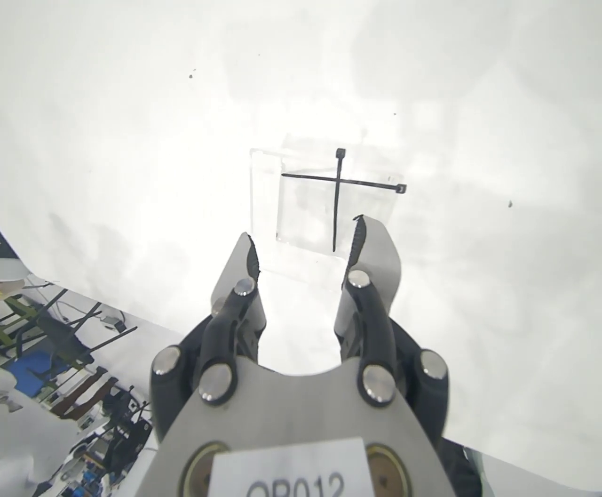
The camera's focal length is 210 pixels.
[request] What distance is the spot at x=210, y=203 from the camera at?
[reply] Approximately 21.7 centimetres.
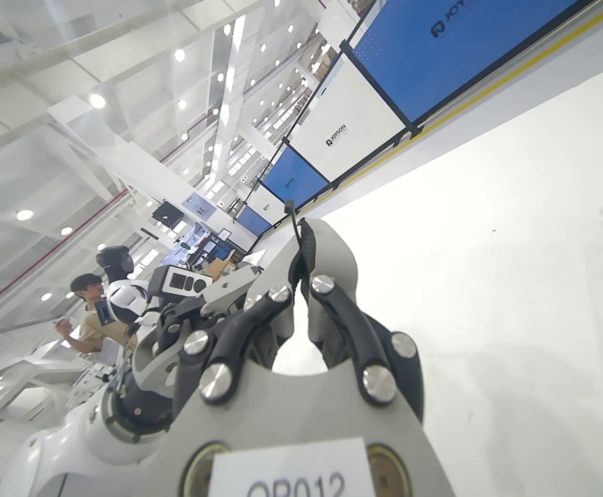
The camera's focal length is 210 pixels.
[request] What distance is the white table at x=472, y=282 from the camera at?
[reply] Approximately 21.9 centimetres.
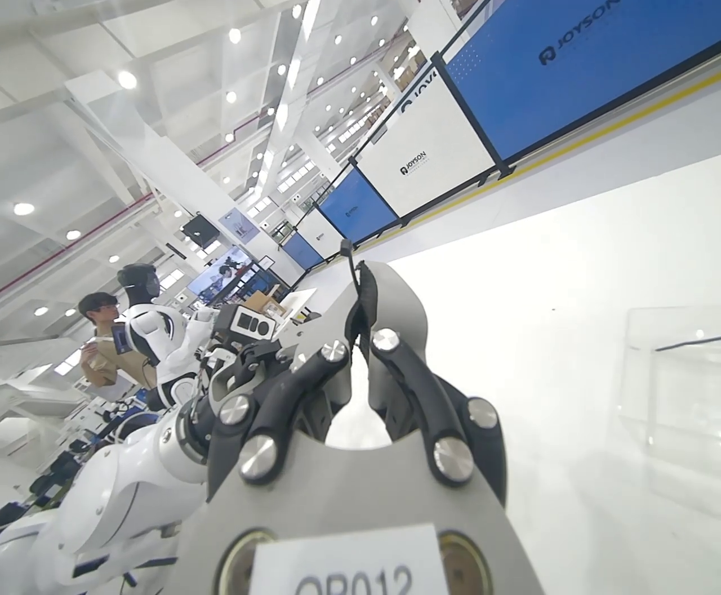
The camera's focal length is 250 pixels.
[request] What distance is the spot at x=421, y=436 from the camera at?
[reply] Approximately 6.2 centimetres.
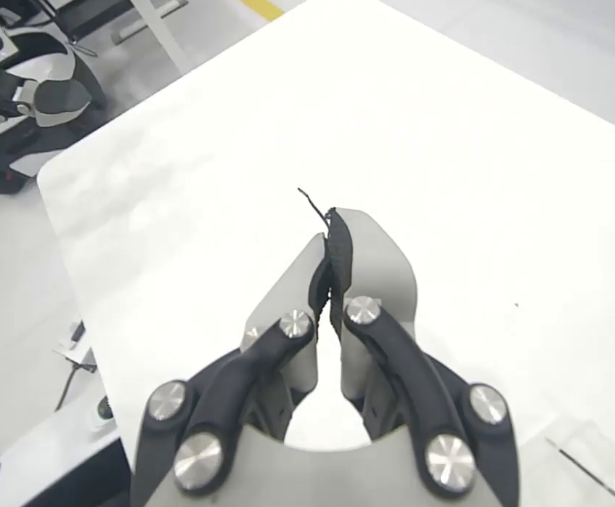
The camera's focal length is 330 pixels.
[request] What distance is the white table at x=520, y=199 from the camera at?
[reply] Approximately 29.6 centimetres.
